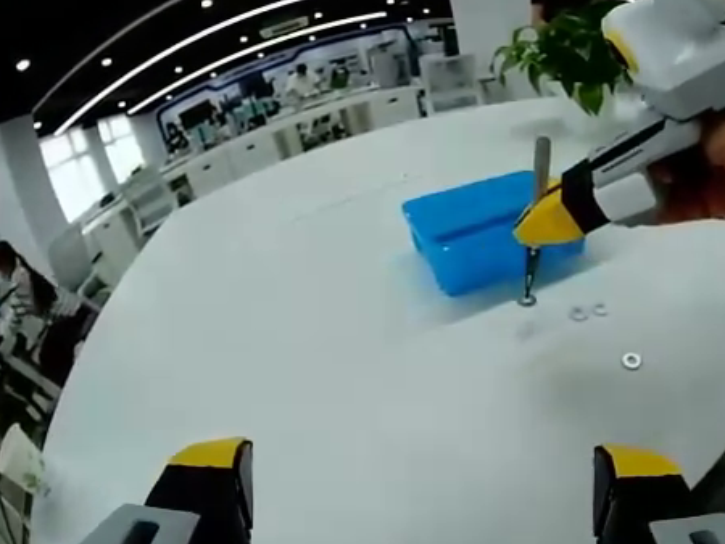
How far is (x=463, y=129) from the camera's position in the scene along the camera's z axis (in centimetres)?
79.3

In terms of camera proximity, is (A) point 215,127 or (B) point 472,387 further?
(A) point 215,127

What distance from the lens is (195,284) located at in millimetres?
484

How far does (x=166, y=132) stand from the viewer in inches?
194.36

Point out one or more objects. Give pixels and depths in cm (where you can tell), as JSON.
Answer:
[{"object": "tweezers", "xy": [542, 166], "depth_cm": 17.4}, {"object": "container", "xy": [472, 234]}]

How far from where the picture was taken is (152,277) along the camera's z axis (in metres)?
0.586

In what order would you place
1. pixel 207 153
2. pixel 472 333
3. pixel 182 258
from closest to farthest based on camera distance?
1. pixel 472 333
2. pixel 182 258
3. pixel 207 153

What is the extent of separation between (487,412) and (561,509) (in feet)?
0.264

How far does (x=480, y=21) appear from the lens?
253.6 centimetres

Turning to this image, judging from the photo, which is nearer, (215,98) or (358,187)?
(358,187)

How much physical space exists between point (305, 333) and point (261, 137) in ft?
8.261

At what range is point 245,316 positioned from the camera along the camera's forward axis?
0.369 meters

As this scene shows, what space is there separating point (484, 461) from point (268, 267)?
36.2cm

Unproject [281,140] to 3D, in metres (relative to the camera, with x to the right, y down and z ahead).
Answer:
(-0.754, -1.146, 2.808)

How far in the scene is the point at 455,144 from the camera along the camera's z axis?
69.4 centimetres

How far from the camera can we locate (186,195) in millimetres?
2649

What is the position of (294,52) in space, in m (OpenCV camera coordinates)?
(-1.261, -3.490, 4.593)

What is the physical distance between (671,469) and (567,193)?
0.474ft
